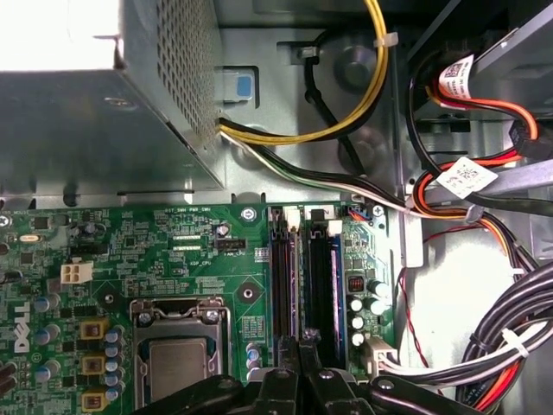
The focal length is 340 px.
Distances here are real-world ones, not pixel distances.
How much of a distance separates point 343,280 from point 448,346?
0.298ft

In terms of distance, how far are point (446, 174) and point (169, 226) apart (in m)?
0.14

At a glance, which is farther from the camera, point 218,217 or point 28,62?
point 218,217

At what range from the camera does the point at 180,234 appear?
0.619ft

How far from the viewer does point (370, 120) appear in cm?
20.8

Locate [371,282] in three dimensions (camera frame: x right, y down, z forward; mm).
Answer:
(53, 39, 188)

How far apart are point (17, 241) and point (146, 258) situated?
0.07m

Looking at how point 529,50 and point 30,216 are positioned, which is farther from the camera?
point 30,216

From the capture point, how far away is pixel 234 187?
0.659ft

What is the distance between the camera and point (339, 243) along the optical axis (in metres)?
0.17

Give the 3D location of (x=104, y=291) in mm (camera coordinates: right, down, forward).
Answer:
(-93, 43, 184)

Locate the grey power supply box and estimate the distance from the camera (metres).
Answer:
(87,121), 0.072 metres

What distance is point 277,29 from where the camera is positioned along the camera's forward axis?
0.21 metres

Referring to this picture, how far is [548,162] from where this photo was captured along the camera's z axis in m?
0.10

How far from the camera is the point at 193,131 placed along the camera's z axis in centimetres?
10.7

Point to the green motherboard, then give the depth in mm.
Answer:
[191, 251], 188 mm

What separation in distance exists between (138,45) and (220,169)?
121mm

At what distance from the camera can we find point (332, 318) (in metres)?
0.18

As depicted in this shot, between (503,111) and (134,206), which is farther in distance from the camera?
(134,206)

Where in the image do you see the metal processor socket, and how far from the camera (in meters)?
(177, 364), 0.179 meters
